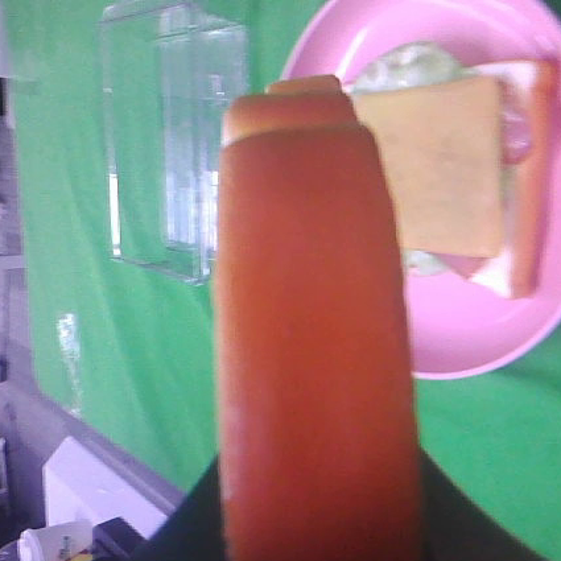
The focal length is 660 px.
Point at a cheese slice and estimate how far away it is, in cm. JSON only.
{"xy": [437, 132], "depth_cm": 31.9}
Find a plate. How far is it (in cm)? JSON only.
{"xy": [469, 330], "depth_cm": 34.4}
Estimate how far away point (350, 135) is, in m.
0.074
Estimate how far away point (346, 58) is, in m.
0.381
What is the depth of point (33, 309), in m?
0.811
